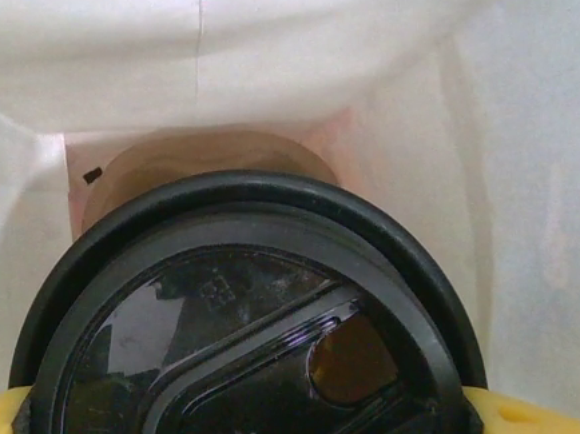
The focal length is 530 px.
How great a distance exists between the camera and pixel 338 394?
86 mm

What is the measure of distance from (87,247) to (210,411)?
35 mm

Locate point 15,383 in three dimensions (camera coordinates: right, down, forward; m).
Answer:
(-0.049, 0.030, 0.089)

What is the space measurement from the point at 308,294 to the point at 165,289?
2.3cm

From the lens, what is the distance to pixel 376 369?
8.7 centimetres

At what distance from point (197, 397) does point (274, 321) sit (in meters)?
0.017

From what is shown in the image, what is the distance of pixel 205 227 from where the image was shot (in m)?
0.082

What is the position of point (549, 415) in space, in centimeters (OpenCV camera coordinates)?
(3.8, 3.0, 8.1)

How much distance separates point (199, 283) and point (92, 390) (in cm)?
2.4

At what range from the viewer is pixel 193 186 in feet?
0.297

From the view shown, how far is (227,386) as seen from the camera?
83 mm

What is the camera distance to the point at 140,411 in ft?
0.264

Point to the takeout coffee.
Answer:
(253, 373)

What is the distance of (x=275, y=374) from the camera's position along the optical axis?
3.32 inches

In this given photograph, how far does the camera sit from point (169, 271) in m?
0.082
